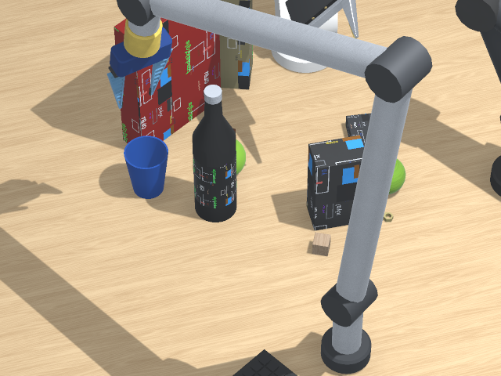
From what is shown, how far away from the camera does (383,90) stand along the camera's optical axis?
247.0cm

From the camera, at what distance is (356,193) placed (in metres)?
2.70

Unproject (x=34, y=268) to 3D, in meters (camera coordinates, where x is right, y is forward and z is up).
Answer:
(-0.379, 3.175, -0.141)

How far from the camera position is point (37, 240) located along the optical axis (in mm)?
3215

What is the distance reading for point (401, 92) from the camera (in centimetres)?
244.7

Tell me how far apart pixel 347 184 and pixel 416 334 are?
0.29m

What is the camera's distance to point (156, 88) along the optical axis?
325.3 centimetres

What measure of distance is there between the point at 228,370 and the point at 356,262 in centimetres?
35.5

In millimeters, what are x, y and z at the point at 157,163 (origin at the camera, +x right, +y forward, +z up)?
(-168, 3281, 45)

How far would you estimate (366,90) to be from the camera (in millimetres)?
3454

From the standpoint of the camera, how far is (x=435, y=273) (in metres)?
3.17

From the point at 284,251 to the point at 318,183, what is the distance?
0.15 m

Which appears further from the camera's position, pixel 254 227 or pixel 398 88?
pixel 254 227

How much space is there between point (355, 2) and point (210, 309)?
1.915ft

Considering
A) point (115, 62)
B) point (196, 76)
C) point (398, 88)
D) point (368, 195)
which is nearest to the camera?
point (398, 88)

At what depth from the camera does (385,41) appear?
11.615 feet

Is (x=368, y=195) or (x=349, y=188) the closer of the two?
(x=368, y=195)
